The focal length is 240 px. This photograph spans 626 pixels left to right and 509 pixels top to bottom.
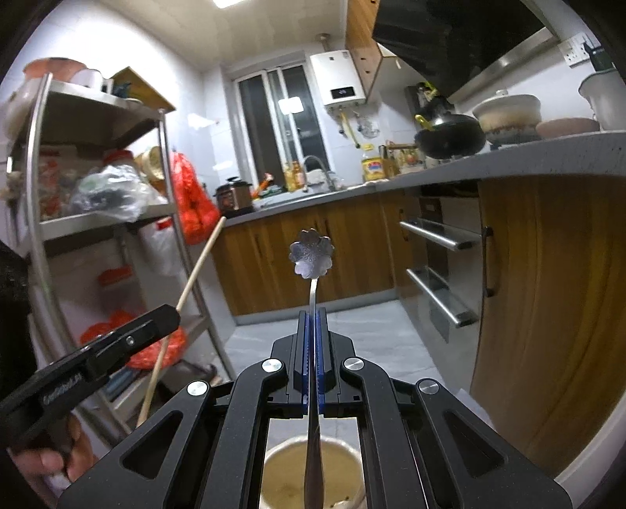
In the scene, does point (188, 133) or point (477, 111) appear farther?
point (188, 133)

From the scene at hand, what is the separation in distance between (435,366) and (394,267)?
28.54 inches

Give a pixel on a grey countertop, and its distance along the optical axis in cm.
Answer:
[508, 161], 24.5 cm

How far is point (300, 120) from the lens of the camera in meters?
1.987

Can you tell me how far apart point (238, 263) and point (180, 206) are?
1.871 ft

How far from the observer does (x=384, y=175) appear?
5.494 ft

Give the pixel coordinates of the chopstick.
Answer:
(199,266)

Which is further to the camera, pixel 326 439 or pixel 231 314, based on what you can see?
pixel 231 314

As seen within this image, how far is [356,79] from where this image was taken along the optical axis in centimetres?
157.1

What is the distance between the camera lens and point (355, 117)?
1790 mm

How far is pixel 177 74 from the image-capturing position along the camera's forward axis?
123.5 centimetres

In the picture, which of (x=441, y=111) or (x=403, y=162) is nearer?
(x=441, y=111)

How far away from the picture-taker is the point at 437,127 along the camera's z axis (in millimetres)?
748

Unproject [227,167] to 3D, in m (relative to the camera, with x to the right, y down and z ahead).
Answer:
(-0.742, -0.782, 1.866)

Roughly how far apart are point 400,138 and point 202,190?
147.7 cm

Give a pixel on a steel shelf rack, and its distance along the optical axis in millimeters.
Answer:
(165, 156), 696 millimeters

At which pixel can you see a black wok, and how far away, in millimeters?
[450, 137], 753 millimeters

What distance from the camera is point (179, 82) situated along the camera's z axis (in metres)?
1.286

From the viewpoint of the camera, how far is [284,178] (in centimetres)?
211.9

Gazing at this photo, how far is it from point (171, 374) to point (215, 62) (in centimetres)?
250.7

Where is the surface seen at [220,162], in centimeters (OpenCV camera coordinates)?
(-81.0, -83.7, 185.4)

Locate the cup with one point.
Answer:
(281,470)
